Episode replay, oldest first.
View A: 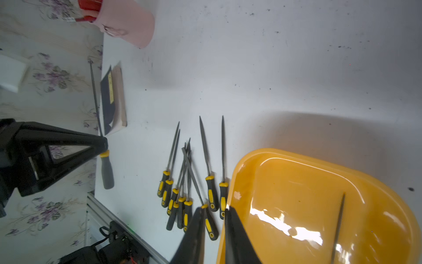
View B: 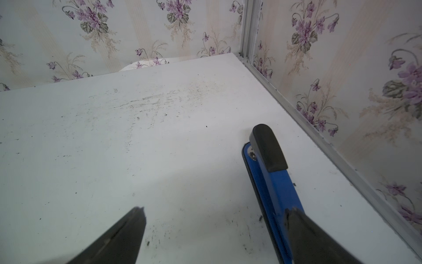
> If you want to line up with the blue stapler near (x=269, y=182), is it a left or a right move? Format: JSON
{"estimate": "right"}
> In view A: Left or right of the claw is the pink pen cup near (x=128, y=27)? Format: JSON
{"estimate": "left"}
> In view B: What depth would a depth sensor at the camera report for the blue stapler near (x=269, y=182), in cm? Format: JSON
{"estimate_cm": 18.1}
